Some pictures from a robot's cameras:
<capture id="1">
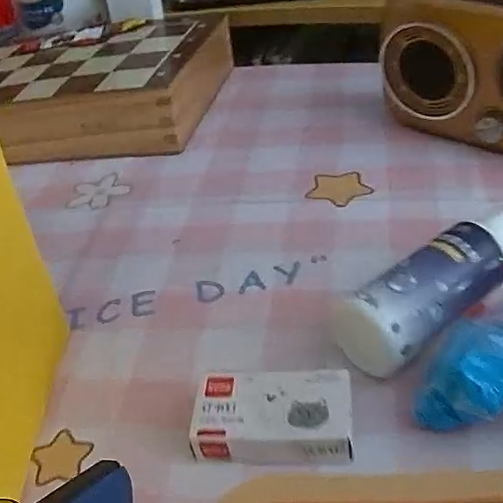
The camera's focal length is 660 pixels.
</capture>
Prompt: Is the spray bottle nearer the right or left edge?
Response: right

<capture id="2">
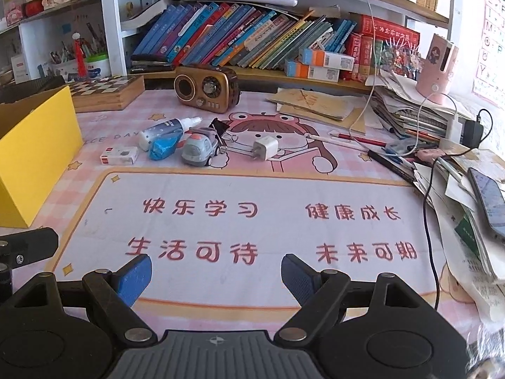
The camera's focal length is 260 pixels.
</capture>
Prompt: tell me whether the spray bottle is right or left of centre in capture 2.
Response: left

